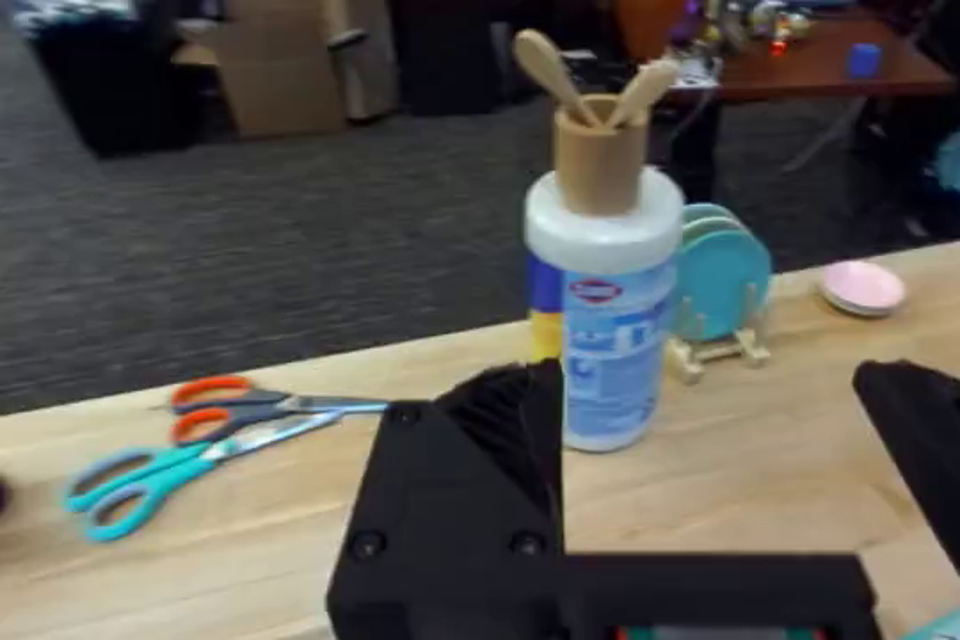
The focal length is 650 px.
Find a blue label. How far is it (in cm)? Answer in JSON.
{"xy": [614, 304], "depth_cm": 43.4}
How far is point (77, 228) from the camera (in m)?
2.39
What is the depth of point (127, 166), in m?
2.74
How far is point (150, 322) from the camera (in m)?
2.01
